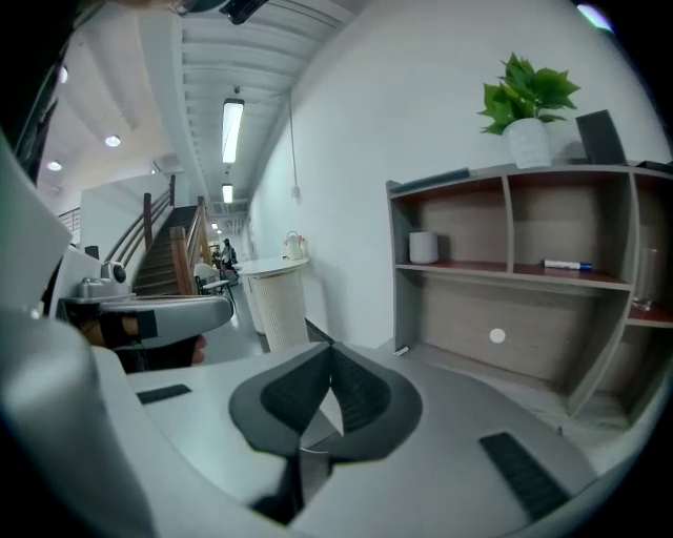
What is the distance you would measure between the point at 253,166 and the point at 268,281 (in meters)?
3.004

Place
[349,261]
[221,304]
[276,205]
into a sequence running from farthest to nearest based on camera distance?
1. [276,205]
2. [349,261]
3. [221,304]

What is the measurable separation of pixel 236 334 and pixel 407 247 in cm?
188.3

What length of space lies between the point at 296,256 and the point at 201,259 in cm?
325.8

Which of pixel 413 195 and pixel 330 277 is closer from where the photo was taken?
pixel 413 195

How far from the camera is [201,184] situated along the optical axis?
2498mm

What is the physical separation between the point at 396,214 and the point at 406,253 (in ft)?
0.424

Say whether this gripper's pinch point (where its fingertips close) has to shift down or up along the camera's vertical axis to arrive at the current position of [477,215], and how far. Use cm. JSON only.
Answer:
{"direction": "up", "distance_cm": 19.6}

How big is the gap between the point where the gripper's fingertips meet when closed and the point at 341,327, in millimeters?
1050

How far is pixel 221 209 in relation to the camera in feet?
11.898

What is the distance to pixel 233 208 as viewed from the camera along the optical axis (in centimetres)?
370.9

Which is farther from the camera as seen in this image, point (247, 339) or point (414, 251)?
point (247, 339)

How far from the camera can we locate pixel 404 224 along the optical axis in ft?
1.581

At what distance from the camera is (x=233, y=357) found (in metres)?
1.143

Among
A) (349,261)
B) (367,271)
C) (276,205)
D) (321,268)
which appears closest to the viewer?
(367,271)

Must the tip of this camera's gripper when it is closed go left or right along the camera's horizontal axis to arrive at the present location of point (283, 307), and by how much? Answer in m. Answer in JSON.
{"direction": "left", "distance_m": 0.294}

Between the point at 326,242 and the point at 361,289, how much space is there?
400 millimetres

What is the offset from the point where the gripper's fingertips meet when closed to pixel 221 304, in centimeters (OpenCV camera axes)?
(-8.3, -2.2, 0.1)

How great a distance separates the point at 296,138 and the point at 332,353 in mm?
1625

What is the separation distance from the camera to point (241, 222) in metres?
3.897

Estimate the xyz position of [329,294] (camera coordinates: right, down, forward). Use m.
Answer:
(-0.042, 0.210, 1.127)

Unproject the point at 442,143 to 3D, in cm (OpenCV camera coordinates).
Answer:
(34.1, -39.2, 37.4)

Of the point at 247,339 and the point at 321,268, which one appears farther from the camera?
the point at 247,339

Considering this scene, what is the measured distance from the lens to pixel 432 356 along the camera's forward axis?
0.467m

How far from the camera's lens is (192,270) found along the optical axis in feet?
6.152

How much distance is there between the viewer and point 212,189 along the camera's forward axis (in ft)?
10.045

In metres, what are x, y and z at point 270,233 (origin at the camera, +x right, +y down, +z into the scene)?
(-0.969, -0.477, 2.251)
